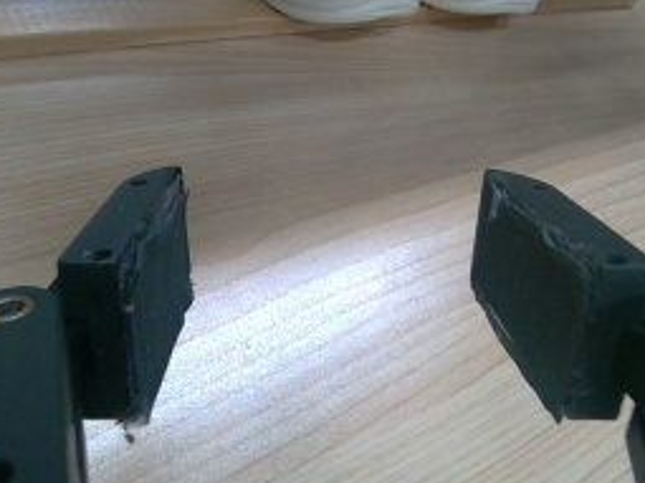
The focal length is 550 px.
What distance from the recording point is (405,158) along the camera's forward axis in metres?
0.238

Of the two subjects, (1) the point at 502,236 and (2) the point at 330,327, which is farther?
(2) the point at 330,327

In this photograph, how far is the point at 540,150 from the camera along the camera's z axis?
0.893 feet

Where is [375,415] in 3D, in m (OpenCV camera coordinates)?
(0.016, 0.052, 0.168)

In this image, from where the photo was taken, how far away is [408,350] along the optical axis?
0.185 m

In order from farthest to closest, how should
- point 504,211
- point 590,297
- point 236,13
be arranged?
point 236,13, point 504,211, point 590,297

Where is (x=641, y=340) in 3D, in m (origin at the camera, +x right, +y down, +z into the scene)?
(0.044, 0.013, 0.078)

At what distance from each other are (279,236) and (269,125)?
55 millimetres

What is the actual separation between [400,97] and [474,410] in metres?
0.147

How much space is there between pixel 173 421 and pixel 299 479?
38 mm

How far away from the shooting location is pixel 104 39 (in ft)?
0.702

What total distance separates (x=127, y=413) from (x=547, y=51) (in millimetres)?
331

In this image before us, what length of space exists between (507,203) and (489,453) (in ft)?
0.349

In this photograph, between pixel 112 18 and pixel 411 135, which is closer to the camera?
pixel 112 18

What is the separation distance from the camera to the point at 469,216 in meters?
0.230

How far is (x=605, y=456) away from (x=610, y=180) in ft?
0.472

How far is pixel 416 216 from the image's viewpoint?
0.721ft

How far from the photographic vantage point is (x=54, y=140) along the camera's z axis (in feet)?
0.607

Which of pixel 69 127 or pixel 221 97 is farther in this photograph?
pixel 221 97

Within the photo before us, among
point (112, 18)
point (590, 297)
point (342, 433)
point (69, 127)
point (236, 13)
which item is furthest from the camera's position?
point (236, 13)

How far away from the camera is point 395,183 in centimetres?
22.7

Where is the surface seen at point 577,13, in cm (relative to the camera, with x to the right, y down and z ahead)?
(17.5, -15.6, 37.6)

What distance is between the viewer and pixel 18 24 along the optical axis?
0.198 metres
